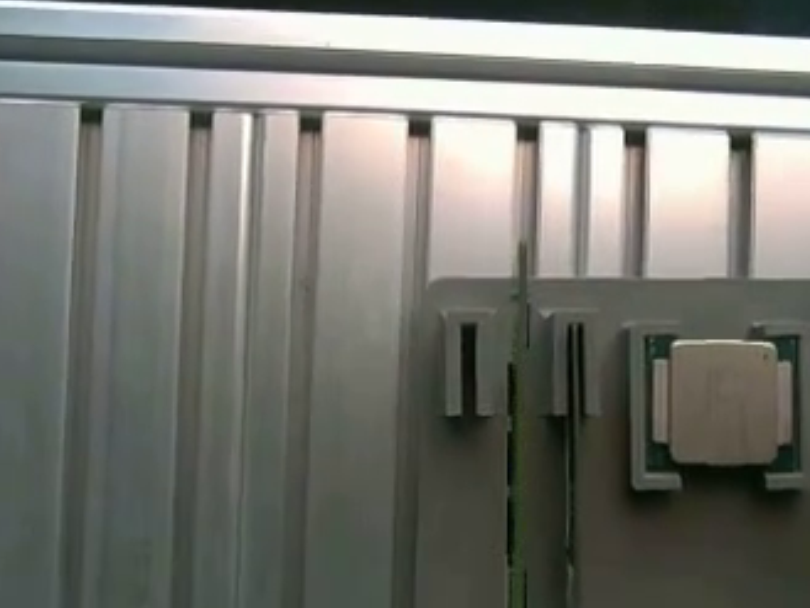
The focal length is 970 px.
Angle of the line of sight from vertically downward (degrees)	7
